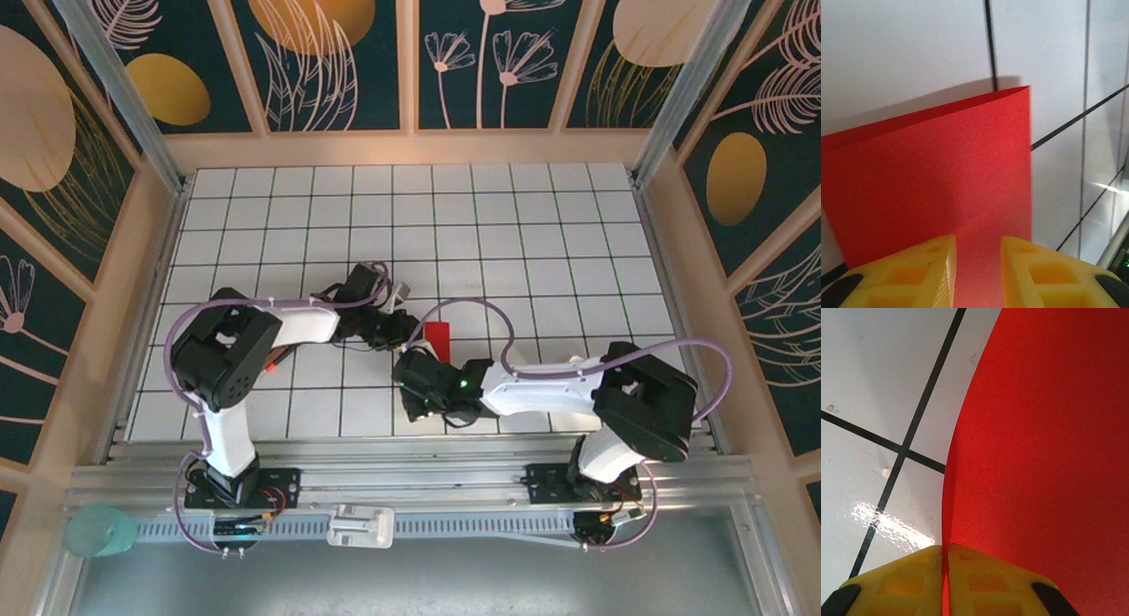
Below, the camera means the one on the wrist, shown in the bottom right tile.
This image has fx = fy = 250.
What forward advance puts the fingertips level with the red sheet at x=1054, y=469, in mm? Approx. 24 millimetres.
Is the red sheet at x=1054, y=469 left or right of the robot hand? Confirmed: right.
